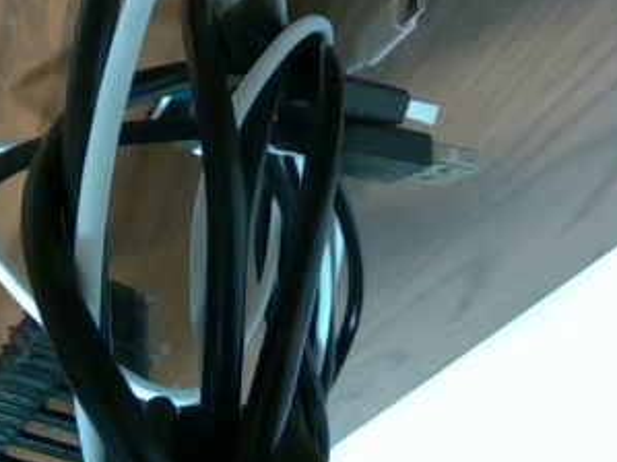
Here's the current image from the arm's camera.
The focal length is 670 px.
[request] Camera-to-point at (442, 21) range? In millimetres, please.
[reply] 173
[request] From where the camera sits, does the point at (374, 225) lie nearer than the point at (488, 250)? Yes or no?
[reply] yes
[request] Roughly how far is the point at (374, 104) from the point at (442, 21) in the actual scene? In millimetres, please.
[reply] 55
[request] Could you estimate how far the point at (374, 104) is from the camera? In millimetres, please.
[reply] 131
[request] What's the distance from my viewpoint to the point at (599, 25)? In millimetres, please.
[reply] 199
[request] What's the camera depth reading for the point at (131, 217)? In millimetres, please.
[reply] 207
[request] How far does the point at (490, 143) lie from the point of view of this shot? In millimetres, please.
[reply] 241
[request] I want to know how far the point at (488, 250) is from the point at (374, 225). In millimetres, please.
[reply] 90
